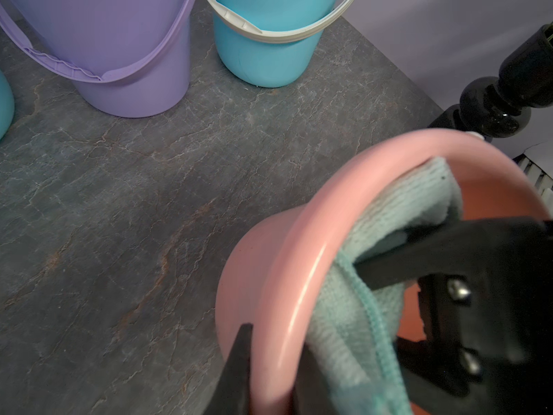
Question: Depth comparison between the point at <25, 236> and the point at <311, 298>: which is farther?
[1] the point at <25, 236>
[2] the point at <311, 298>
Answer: 1

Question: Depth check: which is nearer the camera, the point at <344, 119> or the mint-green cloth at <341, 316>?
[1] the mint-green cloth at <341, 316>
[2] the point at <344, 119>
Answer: 1

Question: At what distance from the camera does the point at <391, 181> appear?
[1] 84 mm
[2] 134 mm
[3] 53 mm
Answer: 1

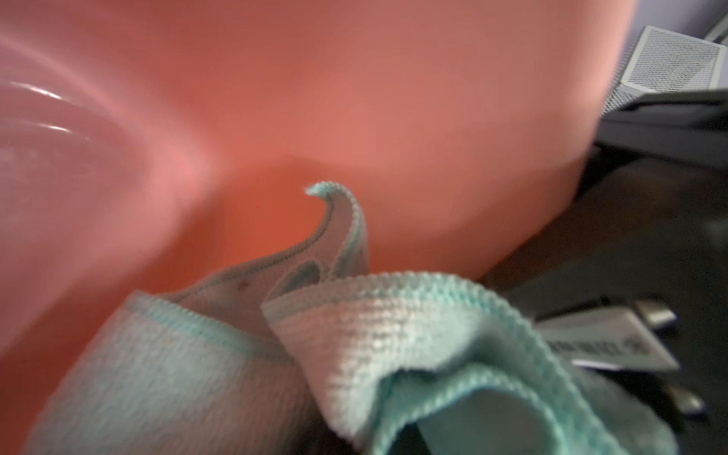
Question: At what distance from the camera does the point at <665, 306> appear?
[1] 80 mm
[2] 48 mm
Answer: 2

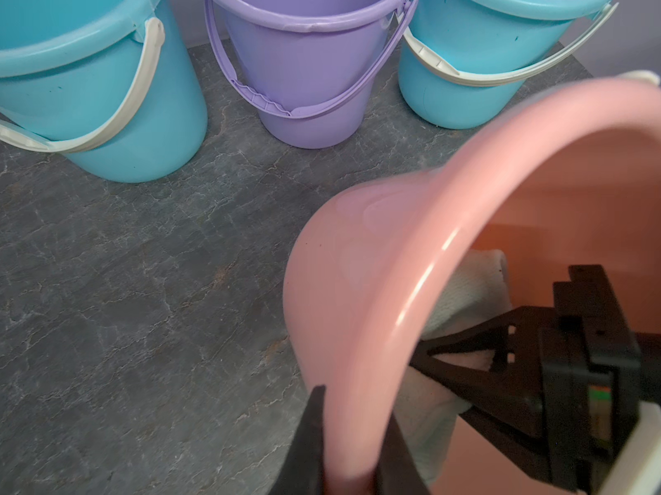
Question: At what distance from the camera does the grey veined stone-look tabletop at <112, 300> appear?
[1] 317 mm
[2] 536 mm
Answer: 1

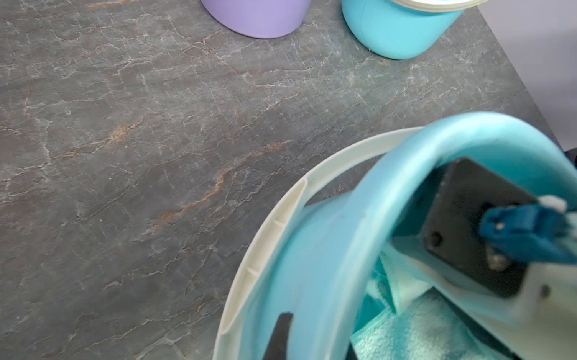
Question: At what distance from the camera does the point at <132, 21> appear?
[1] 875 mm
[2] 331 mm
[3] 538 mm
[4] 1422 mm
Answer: 2

